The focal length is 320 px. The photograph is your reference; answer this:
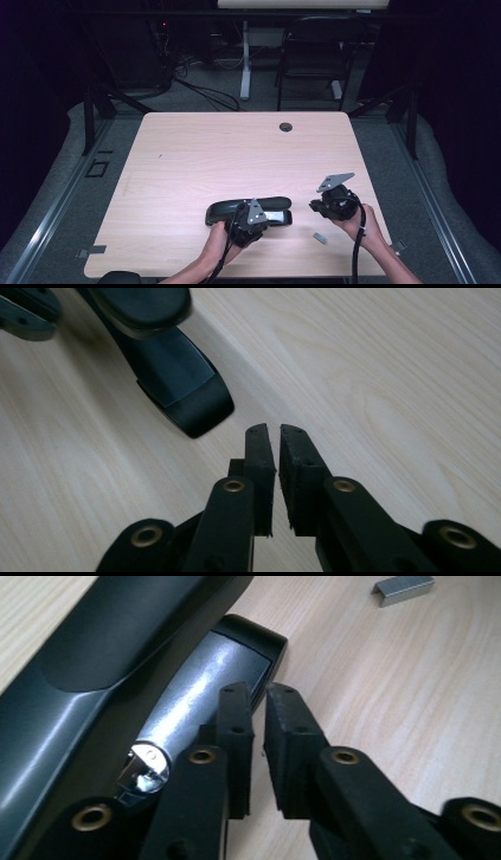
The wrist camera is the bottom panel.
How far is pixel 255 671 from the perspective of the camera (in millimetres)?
169

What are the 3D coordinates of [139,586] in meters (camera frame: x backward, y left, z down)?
(-0.085, 0.031, -0.036)

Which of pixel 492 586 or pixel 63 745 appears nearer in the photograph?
pixel 63 745

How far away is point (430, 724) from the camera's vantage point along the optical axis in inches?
6.78

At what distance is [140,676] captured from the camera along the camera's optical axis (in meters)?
0.087

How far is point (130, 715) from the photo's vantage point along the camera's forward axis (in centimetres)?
9.2

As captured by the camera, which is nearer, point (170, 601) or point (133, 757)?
point (170, 601)

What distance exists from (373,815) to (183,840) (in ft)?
0.108

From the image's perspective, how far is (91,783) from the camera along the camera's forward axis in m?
0.079

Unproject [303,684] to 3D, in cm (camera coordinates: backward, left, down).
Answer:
(-18.2, -3.0, -1.9)

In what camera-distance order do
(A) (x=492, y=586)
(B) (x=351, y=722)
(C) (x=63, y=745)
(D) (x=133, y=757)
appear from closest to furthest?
(C) (x=63, y=745)
(D) (x=133, y=757)
(B) (x=351, y=722)
(A) (x=492, y=586)

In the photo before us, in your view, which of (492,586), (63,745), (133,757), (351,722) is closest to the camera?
(63,745)

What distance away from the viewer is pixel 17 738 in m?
0.076

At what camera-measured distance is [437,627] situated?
0.197m

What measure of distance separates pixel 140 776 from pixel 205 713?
4.3 cm

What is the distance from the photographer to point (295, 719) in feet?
0.274

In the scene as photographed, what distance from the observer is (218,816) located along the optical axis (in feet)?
0.184

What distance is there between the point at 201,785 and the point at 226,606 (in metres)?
0.064

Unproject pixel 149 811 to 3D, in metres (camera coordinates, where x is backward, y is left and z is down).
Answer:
(-0.064, 0.021, 0.019)

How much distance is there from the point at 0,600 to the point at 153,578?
0.665ft

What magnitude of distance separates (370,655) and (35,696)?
0.562 feet

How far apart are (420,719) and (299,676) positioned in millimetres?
68
